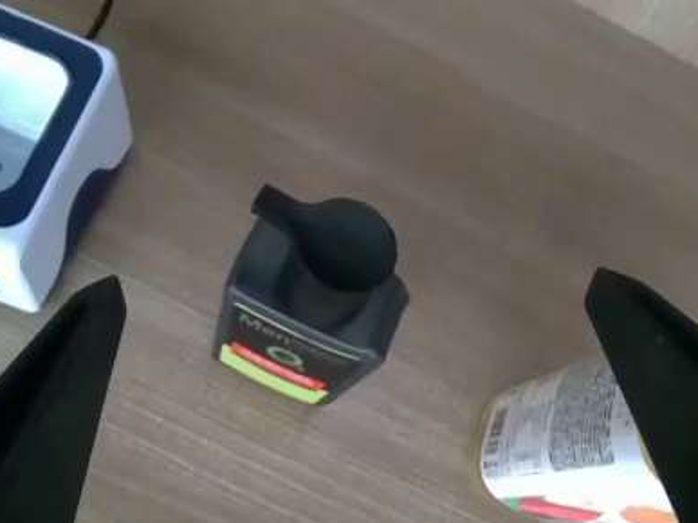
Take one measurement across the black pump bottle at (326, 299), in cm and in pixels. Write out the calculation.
Actual size: about 6.0 cm
Endpoints: (233, 269), (397, 323)
Size in the image = sqrt((397 - 233)^2 + (323 - 269)^2) = 173 px
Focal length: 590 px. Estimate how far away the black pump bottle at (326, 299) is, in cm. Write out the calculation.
Distance = focal length * actual size / size in the image = 590 * 6.0 / 173 = 20.5 cm
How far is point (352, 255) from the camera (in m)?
0.176
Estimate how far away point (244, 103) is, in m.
0.344
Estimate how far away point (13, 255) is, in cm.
23.3
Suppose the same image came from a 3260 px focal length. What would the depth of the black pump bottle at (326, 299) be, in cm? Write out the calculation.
Distance = focal length * actual size / size in the image = 3260 * 6.0 / 173 = 113.1 cm
